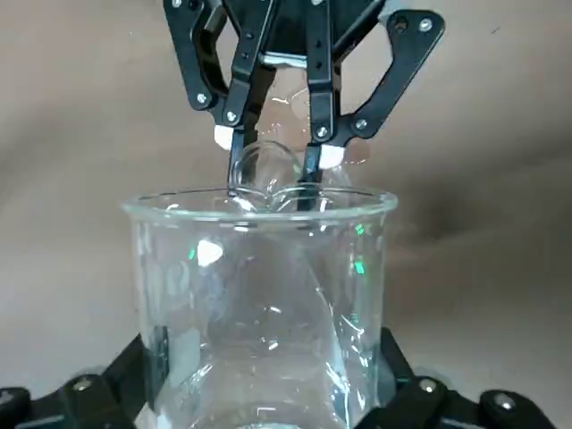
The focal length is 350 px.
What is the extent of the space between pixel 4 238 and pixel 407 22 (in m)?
0.40

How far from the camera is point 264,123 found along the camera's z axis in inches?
13.47

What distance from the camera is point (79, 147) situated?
34.7 cm

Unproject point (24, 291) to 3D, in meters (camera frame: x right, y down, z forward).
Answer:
(-0.256, 0.071, 0.335)

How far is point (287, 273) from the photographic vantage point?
0.21 metres

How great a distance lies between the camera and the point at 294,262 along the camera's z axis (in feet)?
0.69

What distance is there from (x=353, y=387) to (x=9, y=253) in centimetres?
34.7

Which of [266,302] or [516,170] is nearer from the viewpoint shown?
[266,302]

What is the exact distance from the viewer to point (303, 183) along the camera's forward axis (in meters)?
0.18

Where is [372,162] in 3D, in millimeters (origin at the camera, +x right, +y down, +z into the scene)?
(82, -55, 335)

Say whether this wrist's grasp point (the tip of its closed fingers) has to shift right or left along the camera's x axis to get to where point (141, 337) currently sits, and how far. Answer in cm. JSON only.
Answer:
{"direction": "left", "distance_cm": 4.6}

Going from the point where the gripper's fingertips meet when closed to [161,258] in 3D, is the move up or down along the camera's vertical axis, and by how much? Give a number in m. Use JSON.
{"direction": "up", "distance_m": 0.031}

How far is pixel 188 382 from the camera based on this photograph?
0.16m

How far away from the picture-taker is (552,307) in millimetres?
315

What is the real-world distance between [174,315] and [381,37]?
1.065 feet

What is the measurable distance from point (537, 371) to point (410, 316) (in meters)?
0.12

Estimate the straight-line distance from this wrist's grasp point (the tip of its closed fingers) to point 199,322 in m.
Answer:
0.04

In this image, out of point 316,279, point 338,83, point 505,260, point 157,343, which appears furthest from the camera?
point 505,260

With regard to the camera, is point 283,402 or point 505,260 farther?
point 505,260

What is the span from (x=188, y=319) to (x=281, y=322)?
0.05m

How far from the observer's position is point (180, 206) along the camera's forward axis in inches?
9.98

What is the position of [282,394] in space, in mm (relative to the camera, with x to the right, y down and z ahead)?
(-2, 90, 177)

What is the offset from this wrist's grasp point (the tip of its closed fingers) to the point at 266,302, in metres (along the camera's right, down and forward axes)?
(-0.004, -0.002, 0.046)

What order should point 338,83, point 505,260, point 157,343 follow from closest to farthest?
1. point 157,343
2. point 338,83
3. point 505,260

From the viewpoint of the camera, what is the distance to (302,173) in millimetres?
178

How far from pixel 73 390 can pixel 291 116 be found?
0.970 feet

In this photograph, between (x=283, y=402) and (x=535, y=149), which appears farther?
(x=535, y=149)
